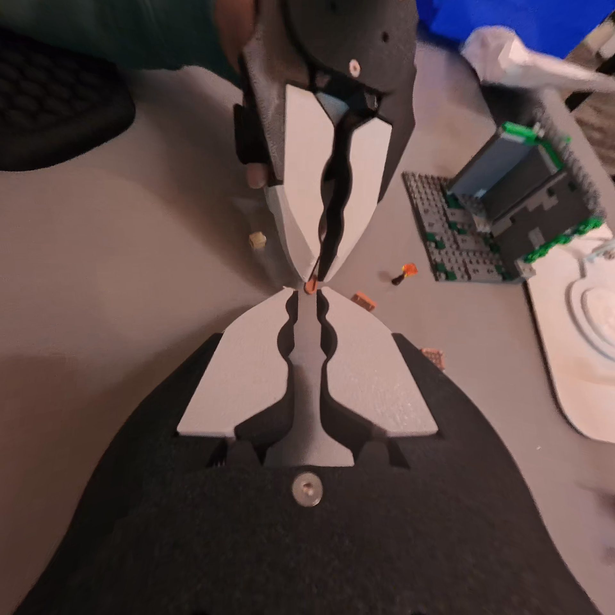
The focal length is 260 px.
Kindly provide the distance between the grey studded baseplate at 429,213 and the grey-and-green building at 526,186.
3.2 inches
What's the depth to the grey-and-green building at 526,186?
9.0 inches
The spot at pixel 391,129 and the white tray at 565,382: which one is nearer to the camera?
the spot at pixel 391,129
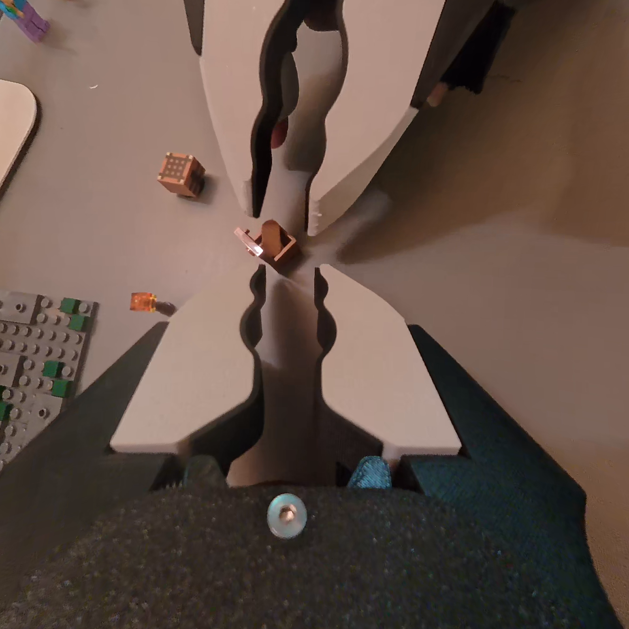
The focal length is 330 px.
Kindly provide the distance between the brown crafting-table cube at 182,175 and the small brown lego chest at 278,247.
2.5 inches
What's the depth to the brown crafting-table cube at 182,175?
5.9 inches
The spot at pixel 279,66 and the studded baseplate at 26,344: which one is nearer to the camera?
the spot at pixel 279,66
